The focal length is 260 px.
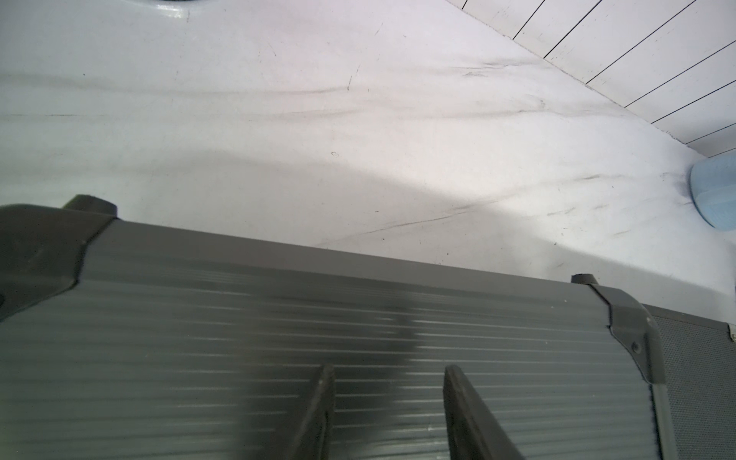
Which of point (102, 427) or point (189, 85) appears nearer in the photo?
point (102, 427)

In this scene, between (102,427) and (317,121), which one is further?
(317,121)

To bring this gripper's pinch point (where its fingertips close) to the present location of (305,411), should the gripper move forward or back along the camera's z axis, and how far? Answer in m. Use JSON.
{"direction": "back", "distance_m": 0.019}

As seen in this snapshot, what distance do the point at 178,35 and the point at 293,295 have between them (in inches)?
8.89

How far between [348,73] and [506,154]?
0.603ft

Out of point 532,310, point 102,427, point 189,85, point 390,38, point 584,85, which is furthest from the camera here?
point 584,85

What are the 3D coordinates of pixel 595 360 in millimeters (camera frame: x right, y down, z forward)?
(125, 68, 144)

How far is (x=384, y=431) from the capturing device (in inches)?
4.39

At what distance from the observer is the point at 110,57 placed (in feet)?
0.60

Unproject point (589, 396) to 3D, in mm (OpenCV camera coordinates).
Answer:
(117, 84, 138)

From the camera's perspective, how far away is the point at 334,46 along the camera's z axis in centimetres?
24.2

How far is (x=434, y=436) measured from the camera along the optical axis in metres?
0.12

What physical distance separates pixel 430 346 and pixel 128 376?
0.12 meters

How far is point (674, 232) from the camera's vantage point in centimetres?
34.3

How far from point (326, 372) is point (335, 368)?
0.062 ft

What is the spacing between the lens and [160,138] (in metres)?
0.18

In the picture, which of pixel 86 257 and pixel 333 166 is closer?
pixel 86 257

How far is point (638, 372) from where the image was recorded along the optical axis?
0.15 metres

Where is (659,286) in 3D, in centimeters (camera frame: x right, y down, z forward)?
(35.1, 6.3, 31.3)

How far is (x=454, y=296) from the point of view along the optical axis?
0.13 m

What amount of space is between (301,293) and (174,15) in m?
0.24

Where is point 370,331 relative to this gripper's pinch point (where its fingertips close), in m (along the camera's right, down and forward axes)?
(-0.001, -0.007, 0.023)

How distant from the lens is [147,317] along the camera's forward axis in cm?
9.7

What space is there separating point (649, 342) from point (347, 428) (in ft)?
0.61

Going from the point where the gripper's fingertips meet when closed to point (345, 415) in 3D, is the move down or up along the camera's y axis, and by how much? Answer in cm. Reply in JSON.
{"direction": "down", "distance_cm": 2.3}

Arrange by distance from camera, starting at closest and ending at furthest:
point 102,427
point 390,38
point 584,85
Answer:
point 102,427
point 390,38
point 584,85

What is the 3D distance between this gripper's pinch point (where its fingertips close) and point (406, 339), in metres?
0.03
